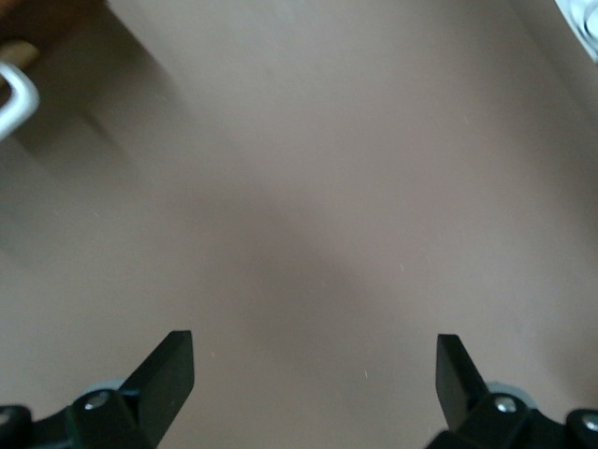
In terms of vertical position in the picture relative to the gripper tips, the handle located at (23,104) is further up.
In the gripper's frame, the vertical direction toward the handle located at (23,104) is up.
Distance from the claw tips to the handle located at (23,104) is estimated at 29.4 cm.
